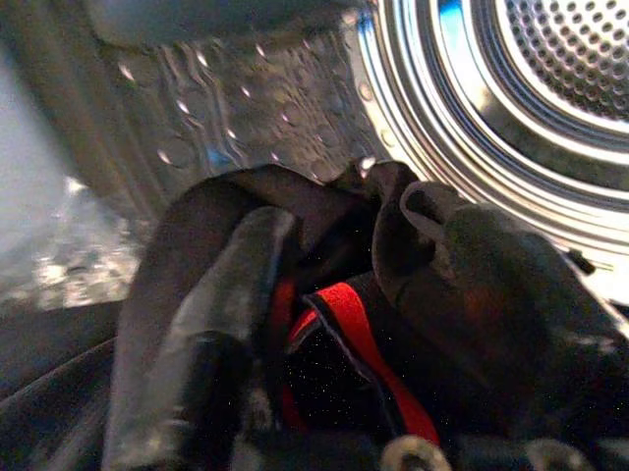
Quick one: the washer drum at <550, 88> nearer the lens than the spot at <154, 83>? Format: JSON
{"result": false}
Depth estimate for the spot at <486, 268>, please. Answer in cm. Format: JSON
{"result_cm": 7.7}
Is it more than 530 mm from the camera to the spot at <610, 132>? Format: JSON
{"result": false}
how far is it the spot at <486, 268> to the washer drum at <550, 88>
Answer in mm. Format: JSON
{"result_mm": 453}
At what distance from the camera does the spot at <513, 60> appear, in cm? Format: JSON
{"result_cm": 44.0}
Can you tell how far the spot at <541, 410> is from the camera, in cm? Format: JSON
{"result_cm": 6.4}
